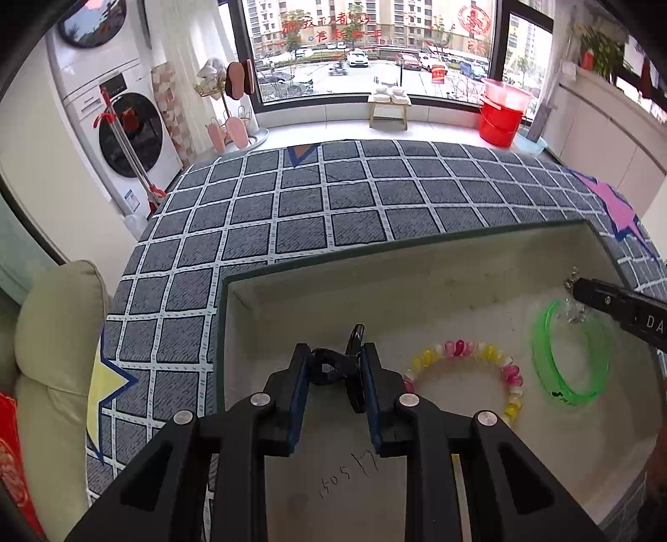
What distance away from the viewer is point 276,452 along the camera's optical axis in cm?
6.2

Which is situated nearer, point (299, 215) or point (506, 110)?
point (299, 215)

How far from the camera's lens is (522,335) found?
126mm

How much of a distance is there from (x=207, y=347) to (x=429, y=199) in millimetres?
204

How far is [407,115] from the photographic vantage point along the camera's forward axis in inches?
57.95

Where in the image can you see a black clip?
[354, 375]

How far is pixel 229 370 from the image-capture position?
0.355ft

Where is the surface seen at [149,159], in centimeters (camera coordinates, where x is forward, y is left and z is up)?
(103.1, 104.1, 70.4)

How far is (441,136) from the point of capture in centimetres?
137.5

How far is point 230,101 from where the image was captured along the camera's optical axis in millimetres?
1212

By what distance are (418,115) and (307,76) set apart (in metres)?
0.822

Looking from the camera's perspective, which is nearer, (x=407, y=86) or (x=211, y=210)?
(x=211, y=210)

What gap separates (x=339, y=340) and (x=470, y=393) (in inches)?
3.03

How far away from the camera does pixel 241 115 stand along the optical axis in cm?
135.4

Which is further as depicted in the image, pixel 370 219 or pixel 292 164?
pixel 292 164

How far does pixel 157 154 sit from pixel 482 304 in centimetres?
165.6

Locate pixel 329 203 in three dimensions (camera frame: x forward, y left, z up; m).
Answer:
(0.205, 0.005, 0.067)

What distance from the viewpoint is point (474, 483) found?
1.79 inches

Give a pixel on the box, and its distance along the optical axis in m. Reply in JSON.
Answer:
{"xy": [417, 267], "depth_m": 0.139}
